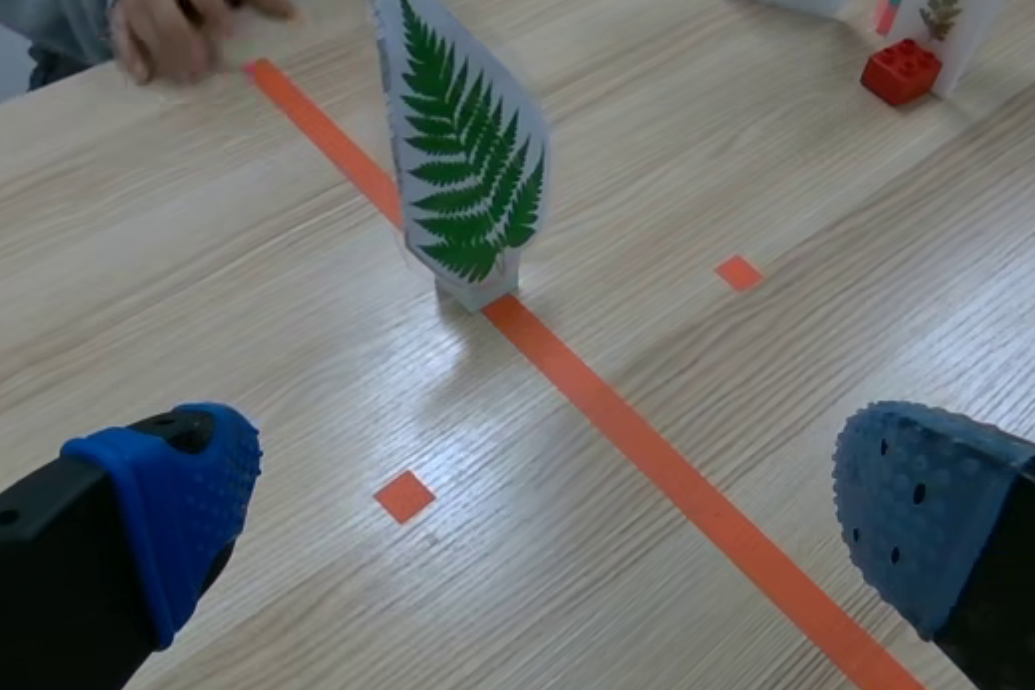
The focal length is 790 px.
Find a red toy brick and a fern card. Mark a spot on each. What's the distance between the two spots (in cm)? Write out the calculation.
Red toy brick: pixel (902, 72), depth ≈ 49.1 cm
Fern card: pixel (467, 126), depth ≈ 33.7 cm
Offset in the image plane ≈ 28.7 cm
Depth offset = 49.1 − 33.7 = 15.4 cm
Straight-line distance = √(offset in the image plane² + depth offset²) = √(28.7² + 15.4²) = 32.6 cm
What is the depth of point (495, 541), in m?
0.339
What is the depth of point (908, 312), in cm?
40.9
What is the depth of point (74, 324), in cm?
40.6
